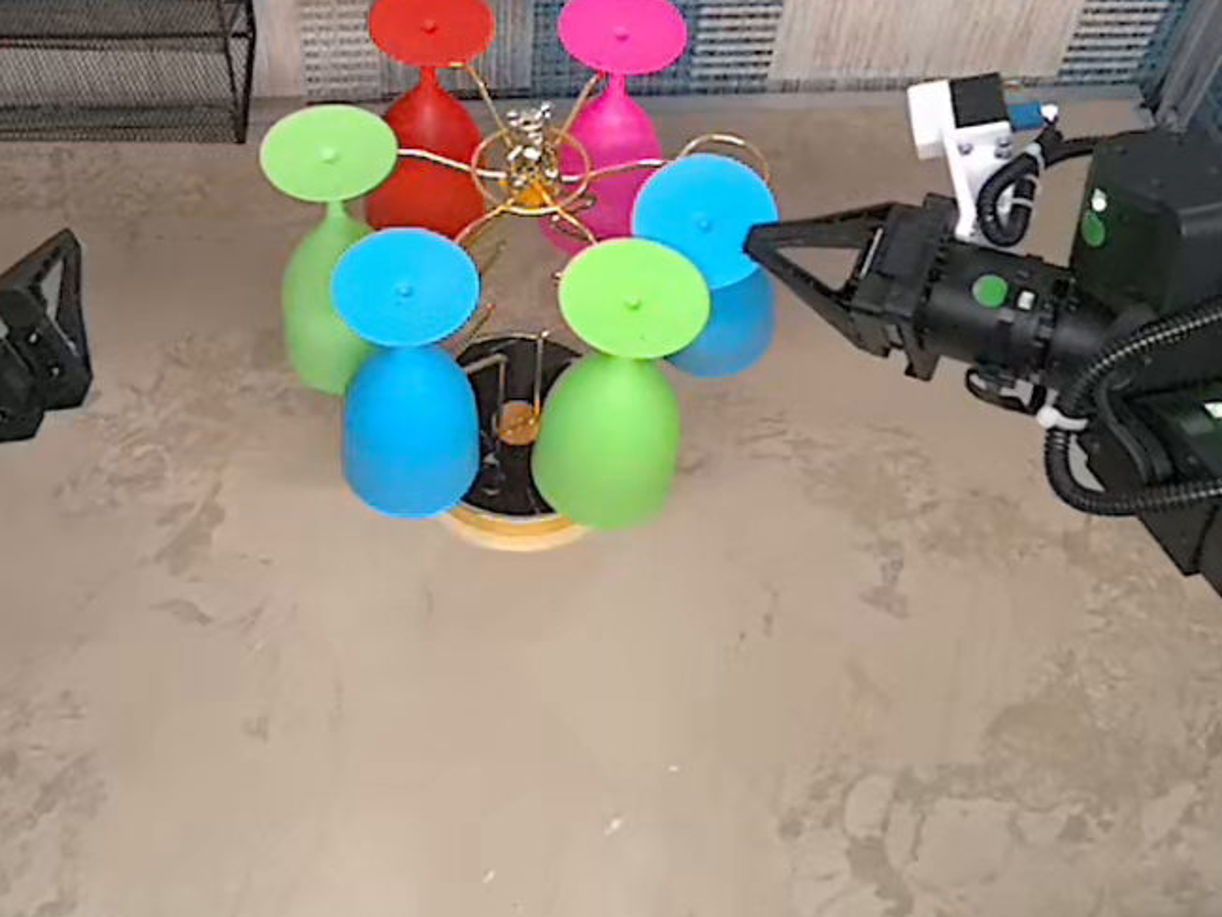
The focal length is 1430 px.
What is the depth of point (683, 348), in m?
0.700
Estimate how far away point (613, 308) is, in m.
0.716
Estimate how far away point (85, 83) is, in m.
1.244
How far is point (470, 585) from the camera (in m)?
0.962
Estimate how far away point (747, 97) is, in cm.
128.3
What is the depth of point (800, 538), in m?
0.984
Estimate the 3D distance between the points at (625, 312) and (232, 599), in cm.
38.4
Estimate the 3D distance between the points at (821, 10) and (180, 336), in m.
0.595
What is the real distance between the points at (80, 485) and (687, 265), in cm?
49.4
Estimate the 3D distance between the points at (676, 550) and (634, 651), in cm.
8.2
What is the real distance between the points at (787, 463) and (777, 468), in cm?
0.8
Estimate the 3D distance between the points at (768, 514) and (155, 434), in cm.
43.6
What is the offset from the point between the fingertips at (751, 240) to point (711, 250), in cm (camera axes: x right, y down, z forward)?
-2.1, 0.5, -0.3
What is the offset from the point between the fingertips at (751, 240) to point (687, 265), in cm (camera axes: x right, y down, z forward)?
-3.7, 1.3, -1.8
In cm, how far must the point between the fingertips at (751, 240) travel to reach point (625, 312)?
8.4
